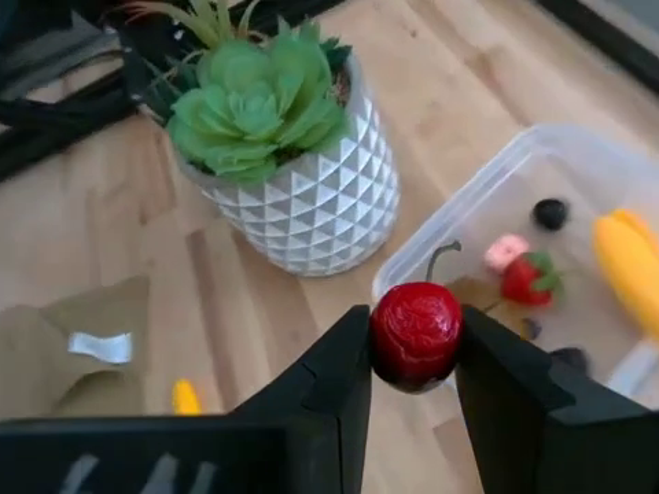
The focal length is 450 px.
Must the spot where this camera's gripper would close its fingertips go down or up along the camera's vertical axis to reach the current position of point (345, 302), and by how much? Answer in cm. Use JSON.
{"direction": "down", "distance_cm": 2.3}

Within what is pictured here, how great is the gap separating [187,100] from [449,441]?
0.251m

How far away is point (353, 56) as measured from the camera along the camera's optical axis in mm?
280

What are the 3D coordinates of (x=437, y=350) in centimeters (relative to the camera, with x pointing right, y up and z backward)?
(2.2, -2.1, -8.8)

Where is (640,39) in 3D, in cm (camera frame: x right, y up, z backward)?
(26.1, 17.5, -34.6)

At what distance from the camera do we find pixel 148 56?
1.736 feet

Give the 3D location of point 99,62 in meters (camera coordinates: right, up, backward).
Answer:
(-0.305, 0.247, -0.625)

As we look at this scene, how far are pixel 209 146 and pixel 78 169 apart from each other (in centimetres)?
36.7

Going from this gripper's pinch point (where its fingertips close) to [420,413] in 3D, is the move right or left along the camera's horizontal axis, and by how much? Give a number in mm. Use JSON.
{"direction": "right", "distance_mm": 37}

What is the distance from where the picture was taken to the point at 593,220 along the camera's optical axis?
298 mm

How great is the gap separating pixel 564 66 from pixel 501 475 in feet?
1.321

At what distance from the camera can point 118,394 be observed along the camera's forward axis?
365 mm

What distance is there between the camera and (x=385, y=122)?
412 mm

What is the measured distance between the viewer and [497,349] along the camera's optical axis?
0.077 metres

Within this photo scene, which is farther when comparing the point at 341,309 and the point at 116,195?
the point at 116,195

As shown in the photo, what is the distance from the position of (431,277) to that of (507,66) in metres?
0.222

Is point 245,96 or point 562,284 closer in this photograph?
point 245,96

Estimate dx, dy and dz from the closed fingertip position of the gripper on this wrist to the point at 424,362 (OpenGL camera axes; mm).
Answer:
(-2, -5, 19)

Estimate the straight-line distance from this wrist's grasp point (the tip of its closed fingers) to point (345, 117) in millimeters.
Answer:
166

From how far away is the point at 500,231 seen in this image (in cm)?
32.0

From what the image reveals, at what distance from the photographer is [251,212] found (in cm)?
27.6

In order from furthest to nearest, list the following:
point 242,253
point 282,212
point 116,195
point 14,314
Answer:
point 116,195, point 14,314, point 242,253, point 282,212

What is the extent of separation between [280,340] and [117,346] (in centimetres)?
14.9

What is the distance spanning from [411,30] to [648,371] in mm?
387

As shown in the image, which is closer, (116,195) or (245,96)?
(245,96)

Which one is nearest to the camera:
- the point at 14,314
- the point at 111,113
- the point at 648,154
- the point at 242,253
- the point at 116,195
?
the point at 648,154

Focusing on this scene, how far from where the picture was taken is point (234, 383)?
33.8 centimetres
